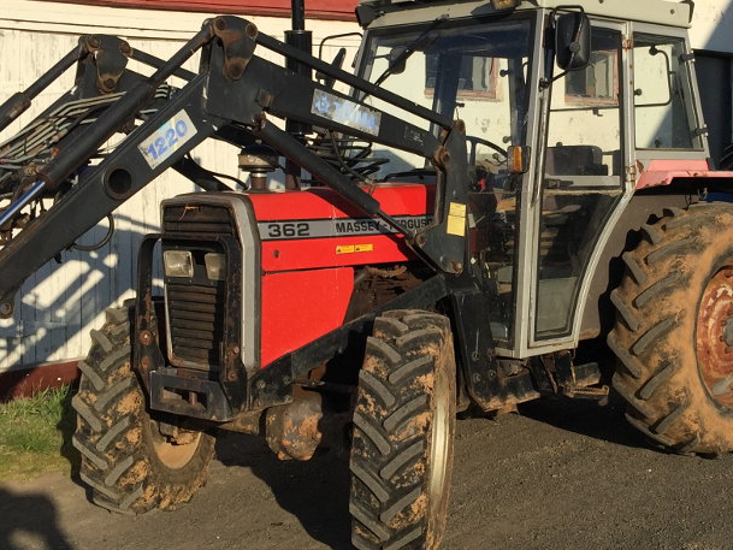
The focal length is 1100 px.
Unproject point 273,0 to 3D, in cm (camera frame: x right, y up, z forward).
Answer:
(-71, 209, 827)

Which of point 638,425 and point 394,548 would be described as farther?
point 638,425

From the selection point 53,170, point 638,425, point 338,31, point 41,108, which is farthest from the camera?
point 338,31

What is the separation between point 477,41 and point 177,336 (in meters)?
2.12

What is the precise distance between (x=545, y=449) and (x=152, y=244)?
2.57 m

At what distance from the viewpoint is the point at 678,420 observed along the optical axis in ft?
18.0

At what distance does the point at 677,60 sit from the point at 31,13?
417 centimetres

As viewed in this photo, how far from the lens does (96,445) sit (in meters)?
4.97

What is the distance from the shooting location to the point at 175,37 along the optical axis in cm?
794

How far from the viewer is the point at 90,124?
429 cm

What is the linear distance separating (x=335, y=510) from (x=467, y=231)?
1490 mm

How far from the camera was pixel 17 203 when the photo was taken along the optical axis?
13.0ft

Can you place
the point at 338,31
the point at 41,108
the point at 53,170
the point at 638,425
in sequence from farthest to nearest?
the point at 338,31 → the point at 41,108 → the point at 638,425 → the point at 53,170

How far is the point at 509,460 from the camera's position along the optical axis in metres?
6.03

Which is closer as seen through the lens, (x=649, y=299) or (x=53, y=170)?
(x=53, y=170)

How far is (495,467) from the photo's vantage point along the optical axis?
592 centimetres

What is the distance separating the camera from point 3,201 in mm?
4623

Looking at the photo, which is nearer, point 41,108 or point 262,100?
point 262,100

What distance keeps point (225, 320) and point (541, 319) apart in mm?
1647

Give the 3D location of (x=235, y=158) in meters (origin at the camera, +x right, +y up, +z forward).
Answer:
(-1.00, 0.89, 8.29)

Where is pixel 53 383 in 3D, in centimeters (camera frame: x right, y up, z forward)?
(-218, -75, 761)

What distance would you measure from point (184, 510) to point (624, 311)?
2.36 meters

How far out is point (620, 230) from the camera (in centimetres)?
583
